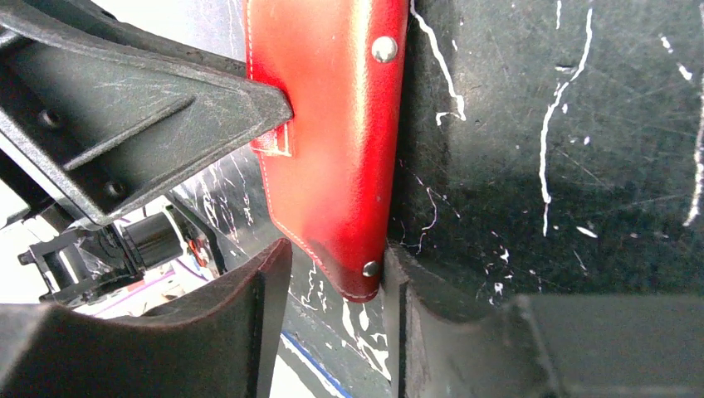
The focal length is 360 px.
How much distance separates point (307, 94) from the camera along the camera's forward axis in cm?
12.1

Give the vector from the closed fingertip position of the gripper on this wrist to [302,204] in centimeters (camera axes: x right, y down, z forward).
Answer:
(-1.3, -1.7, 0.1)

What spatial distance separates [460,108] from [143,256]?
1.387ft

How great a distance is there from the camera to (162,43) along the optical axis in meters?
0.15

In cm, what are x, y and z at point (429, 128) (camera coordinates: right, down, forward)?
(2.4, -2.3, 11.3)

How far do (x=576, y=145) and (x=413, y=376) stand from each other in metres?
0.06

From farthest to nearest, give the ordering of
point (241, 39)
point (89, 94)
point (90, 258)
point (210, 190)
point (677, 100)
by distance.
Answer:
point (90, 258), point (210, 190), point (241, 39), point (89, 94), point (677, 100)

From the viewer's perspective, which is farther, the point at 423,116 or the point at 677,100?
the point at 423,116

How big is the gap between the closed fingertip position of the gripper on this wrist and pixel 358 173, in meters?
0.04

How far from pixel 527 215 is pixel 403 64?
0.181 ft

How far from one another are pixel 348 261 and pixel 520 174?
0.07 metres

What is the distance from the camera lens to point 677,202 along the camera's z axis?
0.07 m

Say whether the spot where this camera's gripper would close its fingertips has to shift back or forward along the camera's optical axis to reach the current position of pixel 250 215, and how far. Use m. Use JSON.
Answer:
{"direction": "forward", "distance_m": 0.116}

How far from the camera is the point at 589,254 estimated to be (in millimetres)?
91

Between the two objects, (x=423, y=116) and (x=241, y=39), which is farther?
(x=241, y=39)

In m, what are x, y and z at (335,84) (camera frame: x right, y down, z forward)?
(-0.005, -0.036, 0.108)

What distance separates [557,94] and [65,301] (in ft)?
1.44

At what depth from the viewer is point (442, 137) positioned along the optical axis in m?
0.11

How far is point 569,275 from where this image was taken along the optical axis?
97mm

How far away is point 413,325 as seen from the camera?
6.4cm

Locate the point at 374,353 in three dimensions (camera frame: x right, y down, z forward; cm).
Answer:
(1.3, 8.5, 20.3)

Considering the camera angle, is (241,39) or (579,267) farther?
(241,39)

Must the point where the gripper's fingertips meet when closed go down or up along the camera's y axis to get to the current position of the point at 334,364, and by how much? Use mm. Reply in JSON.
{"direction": "down", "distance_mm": 101}

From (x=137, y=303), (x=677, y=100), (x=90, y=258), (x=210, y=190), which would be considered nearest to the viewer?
(x=677, y=100)

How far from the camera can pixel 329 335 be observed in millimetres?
247

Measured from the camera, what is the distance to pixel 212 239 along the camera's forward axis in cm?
38.3

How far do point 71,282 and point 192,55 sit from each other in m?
0.33
